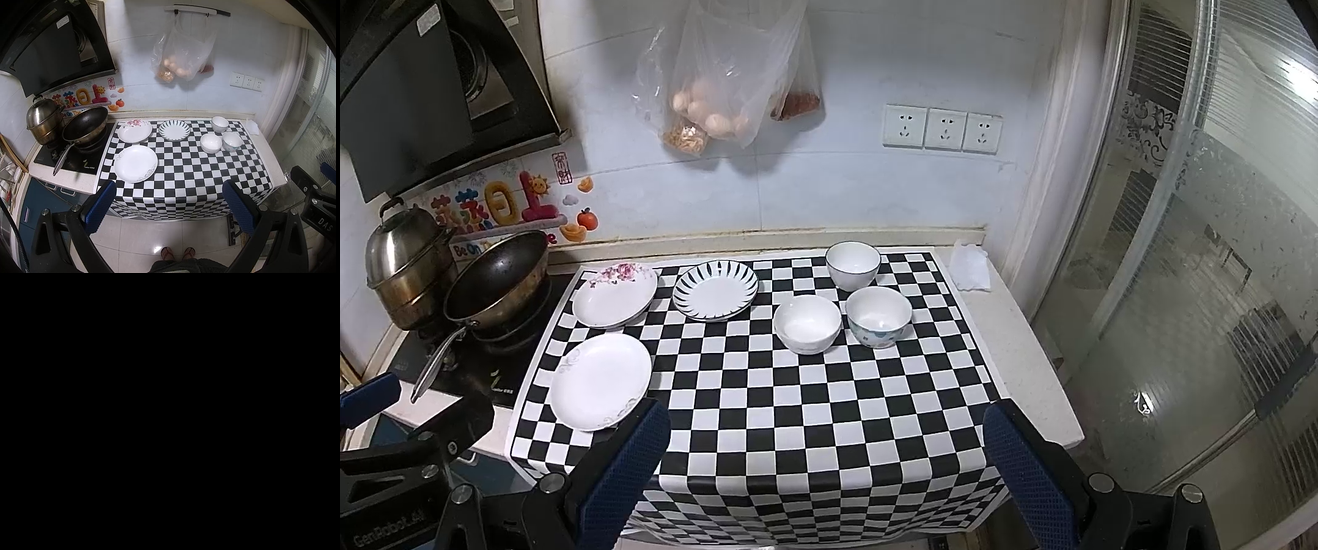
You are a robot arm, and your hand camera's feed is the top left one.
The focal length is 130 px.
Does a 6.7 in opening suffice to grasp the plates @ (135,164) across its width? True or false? false
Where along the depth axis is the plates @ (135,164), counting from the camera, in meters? 0.591 m
